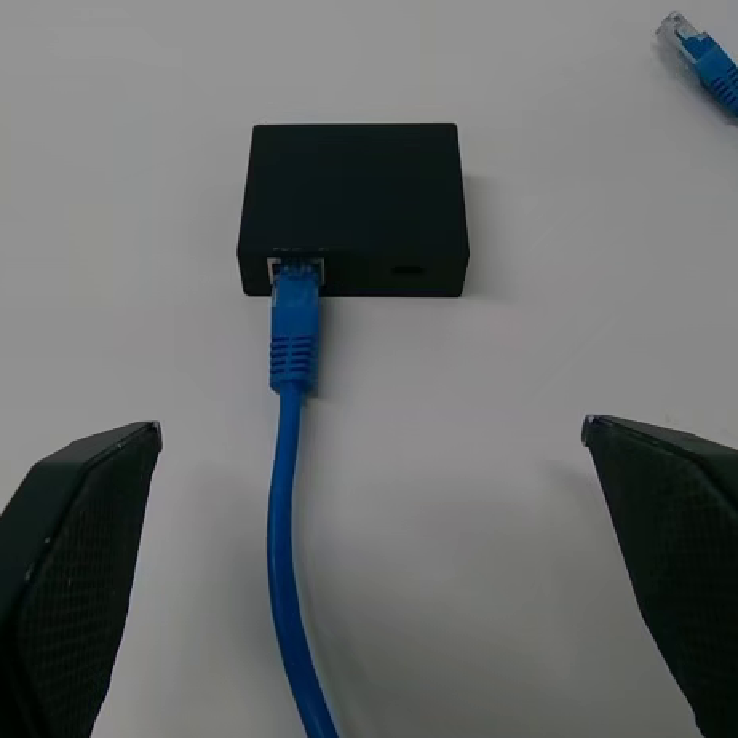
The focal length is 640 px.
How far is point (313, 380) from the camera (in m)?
0.14
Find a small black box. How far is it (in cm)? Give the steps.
Position in the image: (361, 200)
Opposite edges: (243, 210), (464, 210)
Span in pixels = 464 - 243 = 221 px
True span ≈ 5.1 cm
Distance = focal length * true span / span in pixels = 640 * 5.1 / 221 = 14.8 cm
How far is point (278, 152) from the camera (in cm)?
15.6
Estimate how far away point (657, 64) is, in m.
0.19
